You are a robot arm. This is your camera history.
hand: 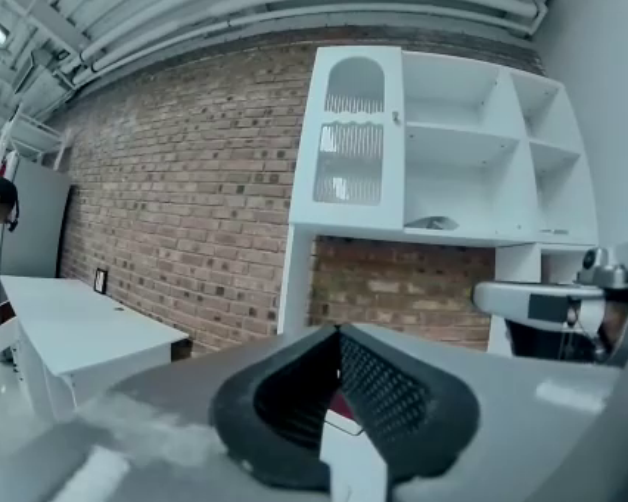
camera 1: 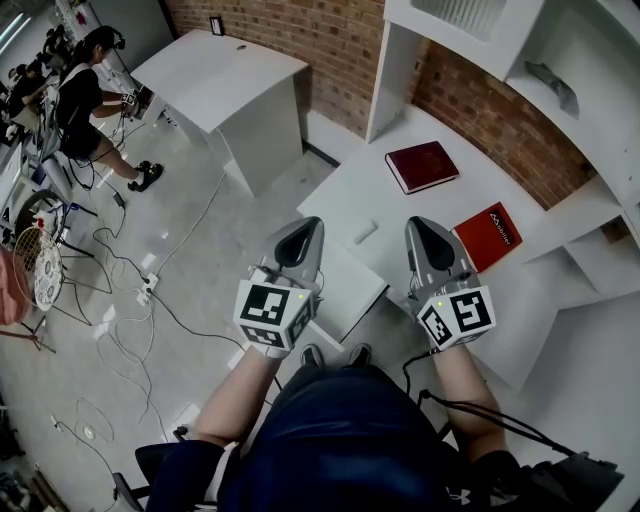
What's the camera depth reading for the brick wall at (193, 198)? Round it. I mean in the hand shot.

40 inches

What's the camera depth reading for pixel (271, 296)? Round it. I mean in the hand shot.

36 inches

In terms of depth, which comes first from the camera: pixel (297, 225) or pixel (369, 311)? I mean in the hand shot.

pixel (297, 225)

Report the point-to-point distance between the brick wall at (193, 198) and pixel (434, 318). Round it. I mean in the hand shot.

47 inches

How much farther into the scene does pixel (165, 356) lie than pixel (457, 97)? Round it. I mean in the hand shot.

7 inches

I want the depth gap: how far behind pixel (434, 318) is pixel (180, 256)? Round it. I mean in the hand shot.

9 inches

